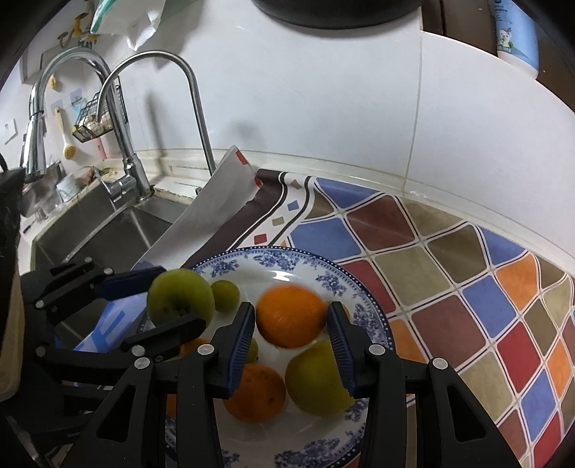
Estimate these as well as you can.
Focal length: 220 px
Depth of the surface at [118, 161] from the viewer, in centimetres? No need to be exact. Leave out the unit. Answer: 59
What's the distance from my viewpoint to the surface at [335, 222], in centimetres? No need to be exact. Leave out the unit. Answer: 28
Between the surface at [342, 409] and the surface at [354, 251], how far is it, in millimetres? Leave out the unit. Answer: 167
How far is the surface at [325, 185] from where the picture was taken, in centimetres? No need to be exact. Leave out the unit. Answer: 27
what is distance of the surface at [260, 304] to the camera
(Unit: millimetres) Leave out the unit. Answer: 117
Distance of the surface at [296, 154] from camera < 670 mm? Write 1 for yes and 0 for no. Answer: 1
